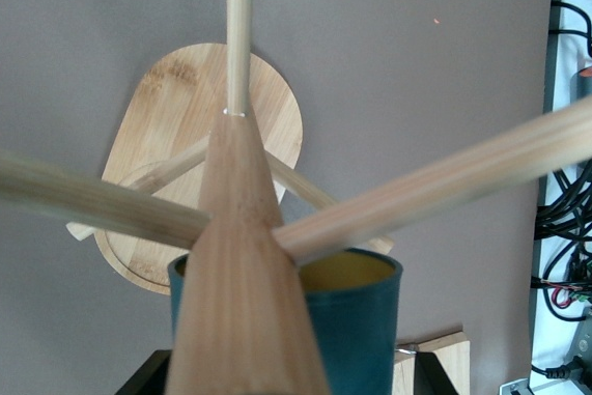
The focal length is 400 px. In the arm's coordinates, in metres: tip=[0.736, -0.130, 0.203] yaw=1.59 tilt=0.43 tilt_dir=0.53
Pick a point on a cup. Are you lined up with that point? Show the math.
Cup: pixel (358, 333)
Spot straight below the gripper: (256, 193)
Offset right in the picture ≈ 0.013 m
Offset up in the picture ≈ 0.056 m (measured parallel to the ground, though from here the point appears below the landing spot)
Picture right, in the arm's axes = (cos(yaw), sin(yaw)) = (cos(1.59), sin(1.59)) = (-0.019, 1.000)
Picture up, in the arm's axes = (-sin(yaw), cos(yaw)) = (-1.000, -0.019)
Move = offset right * picture right + offset up * picture up = 0.013 * (-0.019, 1.000) + 0.056 * (-1.000, -0.019) = (-0.056, 0.012) m
New position = tip + move = (0.736, -0.130) + (-0.056, 0.012) = (0.680, -0.118) m
Distance to move = sqrt((-0.056)^2 + 0.012^2) = 0.057 m
Lined up (within 0.02 m)? 0.057 >= 0.02, so no
